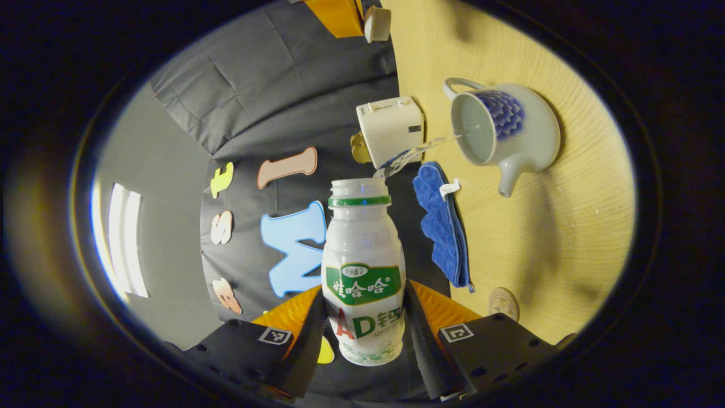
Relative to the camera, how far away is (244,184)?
78.5 centimetres

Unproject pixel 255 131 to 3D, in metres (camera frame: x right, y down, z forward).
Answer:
(-0.584, -0.465, 0.774)

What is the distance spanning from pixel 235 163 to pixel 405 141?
97.5cm

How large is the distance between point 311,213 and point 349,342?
567 millimetres

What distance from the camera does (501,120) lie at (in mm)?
65

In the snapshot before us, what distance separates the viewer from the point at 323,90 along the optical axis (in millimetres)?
610

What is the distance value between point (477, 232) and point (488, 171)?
0.447ft

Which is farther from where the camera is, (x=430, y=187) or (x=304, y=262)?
(x=304, y=262)

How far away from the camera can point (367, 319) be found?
100 millimetres

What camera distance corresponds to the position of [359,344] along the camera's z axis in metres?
0.099

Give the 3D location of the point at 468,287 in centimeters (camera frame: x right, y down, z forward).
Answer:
(24.1, 20.6, 32.5)

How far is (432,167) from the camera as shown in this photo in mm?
404

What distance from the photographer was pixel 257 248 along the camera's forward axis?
66.6 cm

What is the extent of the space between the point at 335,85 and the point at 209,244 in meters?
1.173

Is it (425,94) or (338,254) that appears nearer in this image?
(338,254)

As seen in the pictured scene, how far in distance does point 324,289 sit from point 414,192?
513mm

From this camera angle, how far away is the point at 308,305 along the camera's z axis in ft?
0.339

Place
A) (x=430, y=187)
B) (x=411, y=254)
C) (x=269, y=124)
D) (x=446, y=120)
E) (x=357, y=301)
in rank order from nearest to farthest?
(x=357, y=301) → (x=446, y=120) → (x=430, y=187) → (x=411, y=254) → (x=269, y=124)

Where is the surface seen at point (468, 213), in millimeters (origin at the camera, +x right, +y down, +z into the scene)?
(206, 14, 311)

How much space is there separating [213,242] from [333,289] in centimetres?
109.1

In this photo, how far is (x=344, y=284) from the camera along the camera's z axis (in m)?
0.099

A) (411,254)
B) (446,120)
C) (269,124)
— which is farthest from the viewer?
(269,124)
